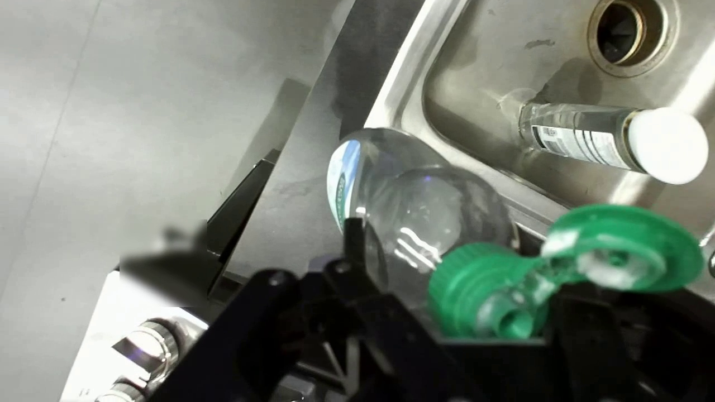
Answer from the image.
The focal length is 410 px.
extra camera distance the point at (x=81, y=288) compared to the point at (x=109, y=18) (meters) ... 0.19
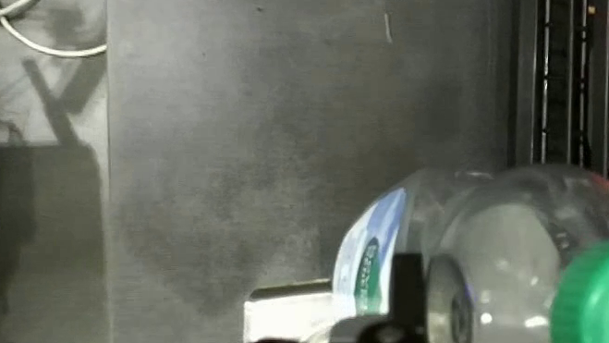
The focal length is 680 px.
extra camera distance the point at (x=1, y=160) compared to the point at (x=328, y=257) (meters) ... 0.86
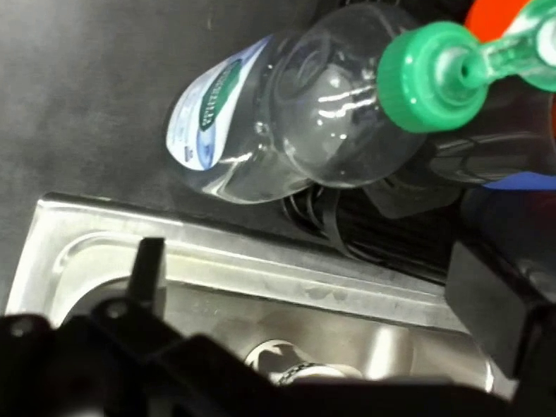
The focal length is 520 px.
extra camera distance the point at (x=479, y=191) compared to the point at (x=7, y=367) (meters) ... 0.28
